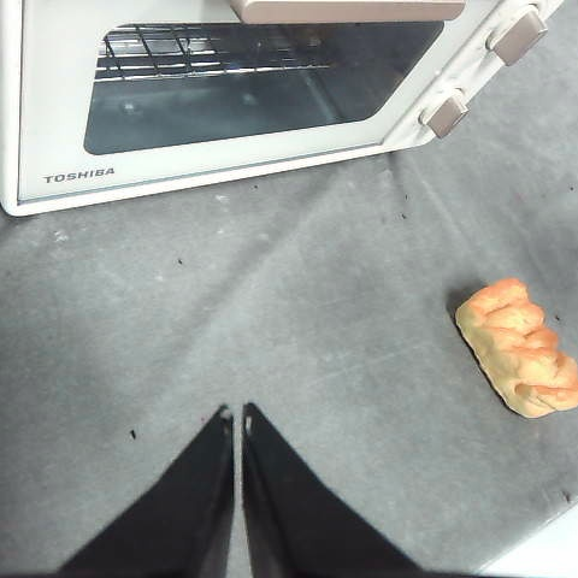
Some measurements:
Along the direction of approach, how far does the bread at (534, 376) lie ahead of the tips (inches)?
9.1 inches from the fingertips.
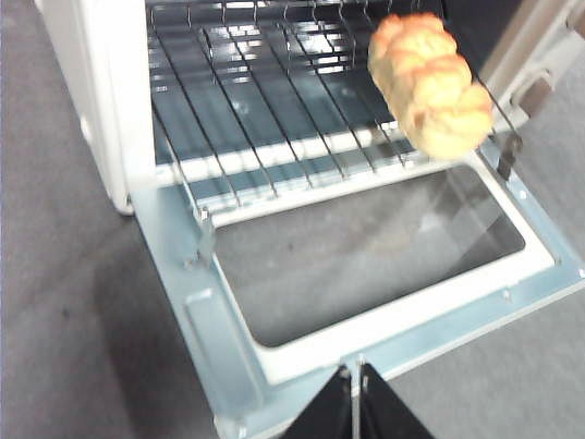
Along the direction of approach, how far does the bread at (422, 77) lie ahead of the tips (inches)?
8.7 inches from the fingertips.
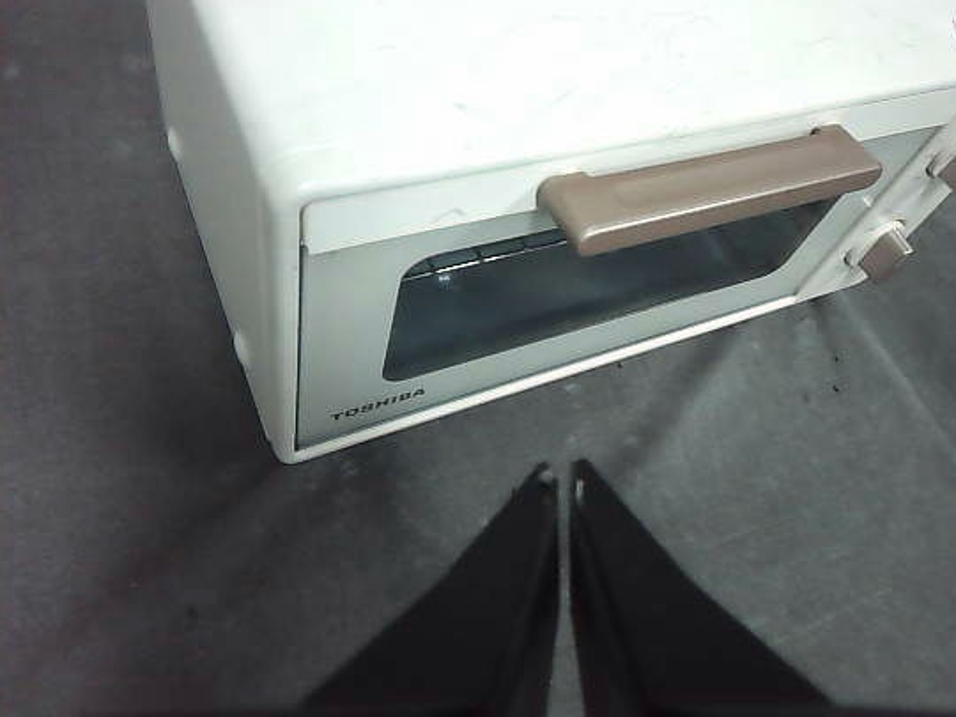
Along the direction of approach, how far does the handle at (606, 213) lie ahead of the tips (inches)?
5.0 inches from the fingertips.
